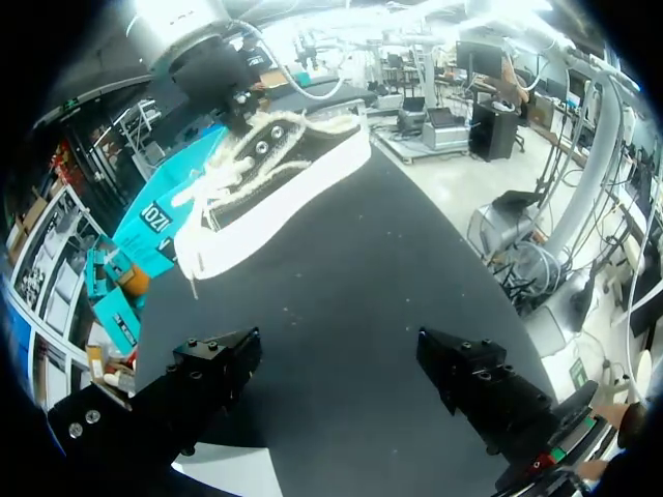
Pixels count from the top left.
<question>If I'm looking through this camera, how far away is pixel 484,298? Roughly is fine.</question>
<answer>Approx. 24 cm.</answer>
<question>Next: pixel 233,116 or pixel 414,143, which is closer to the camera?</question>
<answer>Pixel 233,116.</answer>
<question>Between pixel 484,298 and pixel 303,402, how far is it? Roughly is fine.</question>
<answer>Approx. 27 cm.</answer>
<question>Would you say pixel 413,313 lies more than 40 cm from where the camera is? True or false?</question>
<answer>False.</answer>
